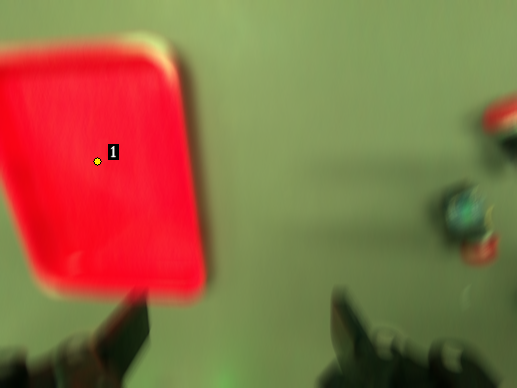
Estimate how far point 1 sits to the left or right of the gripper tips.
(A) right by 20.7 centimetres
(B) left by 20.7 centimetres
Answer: B
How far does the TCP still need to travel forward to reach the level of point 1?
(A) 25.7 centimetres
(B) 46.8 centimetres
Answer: A
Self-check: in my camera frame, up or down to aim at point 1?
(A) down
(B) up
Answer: B
